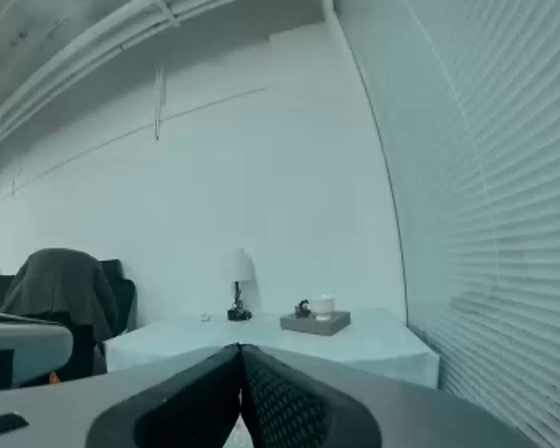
### Would you say the lamp at (236, 277) lies more than 2.1 m from where the camera is?
no

### How far off is the lamp at (236, 277) from the tray at (314, 322) (meters)?
0.47

### Is the surface at (365, 194) at a shallower depth than the tray at (314, 322)?
no

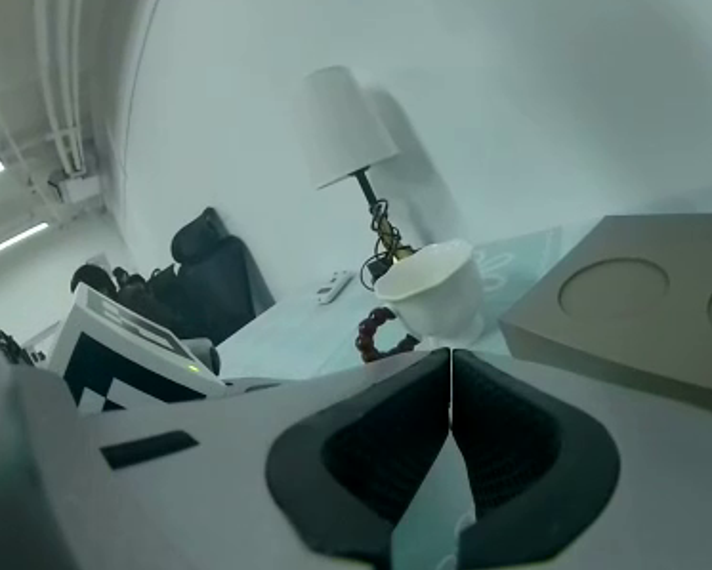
### Would you say the surface at (701, 164) lies more than 0.13 m from where the camera is?
yes

### How far off is the surface at (352, 40) from the surface at (533, 122) (meters)?
0.37

### Is the surface at (533, 122) at a shallower depth than the surface at (237, 119)?
yes

